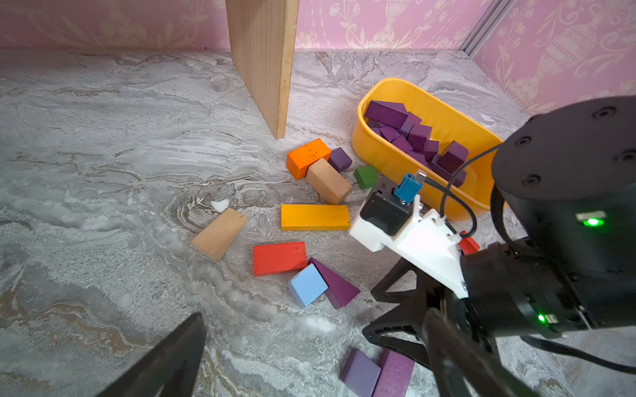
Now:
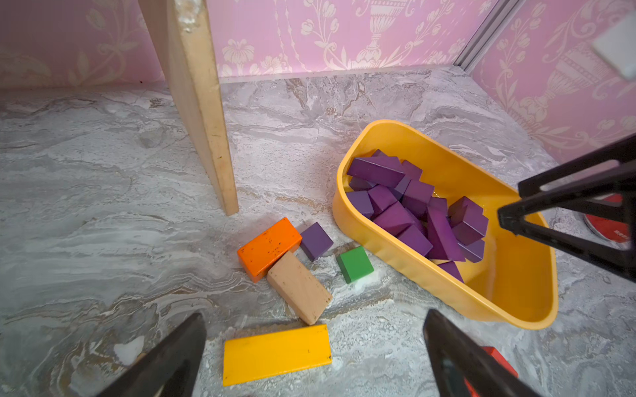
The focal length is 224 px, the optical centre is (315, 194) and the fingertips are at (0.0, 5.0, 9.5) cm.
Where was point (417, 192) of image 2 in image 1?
[418, 131]
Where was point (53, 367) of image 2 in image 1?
[178, 207]
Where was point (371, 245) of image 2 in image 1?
[381, 162]
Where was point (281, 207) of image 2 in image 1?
[314, 138]
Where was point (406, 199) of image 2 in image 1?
[409, 137]
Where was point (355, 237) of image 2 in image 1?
[369, 159]
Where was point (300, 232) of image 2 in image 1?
[329, 149]
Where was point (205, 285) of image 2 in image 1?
[264, 177]
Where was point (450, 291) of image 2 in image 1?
[437, 192]
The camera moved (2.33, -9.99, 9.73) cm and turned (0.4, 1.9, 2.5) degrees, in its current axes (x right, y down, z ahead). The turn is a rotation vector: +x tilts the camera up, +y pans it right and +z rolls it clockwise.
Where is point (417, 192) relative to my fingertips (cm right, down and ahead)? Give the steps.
Same point in image 1: (418, 131)
Lens distortion: small, but non-square pixels can throw off triangulation
Depth ~ 28.0 cm
Right of the camera = (x - centre x) * depth / focal length = (417 - 315) * 28.0 / 224 = 12.8 cm
Down from the camera = (y - centre y) * depth / focal length = (192 - 194) * 28.0 / 224 = -0.2 cm
Offset = (right, down, depth) - fingertips = (12.8, -0.2, 28.0) - (0.0, 5.0, 9.5) = (12.8, -5.2, 18.5) cm
Between the fingers? no
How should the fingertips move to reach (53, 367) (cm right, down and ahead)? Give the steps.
Same point in image 1: (178, 207)
Lens distortion: small
Corrected for the turn = (178, 207) rotated by (-0.4, -1.9, -2.5) degrees = (168, 215)
Disparity in y = 215 - 367 = -152 px
Pixels from centre = 215 - 194 = 21 px
Depth = (focal length * move down - pixels from centre * move ahead) / disparity = (224 * (-9.99) - 21 * 9.73) / (-152) = (-2237.76 - 204.33) / (-152) = -2442.09 / (-152) = 16.1 cm
Right of the camera ~ -18.9 cm
Down from the camera ~ 11.7 cm
Offset = (right, down, depth) - fingertips = (-18.9, 11.7, 16.1) - (0.0, 5.0, 9.5) = (-18.9, 6.7, 6.6) cm
Between the fingers? no
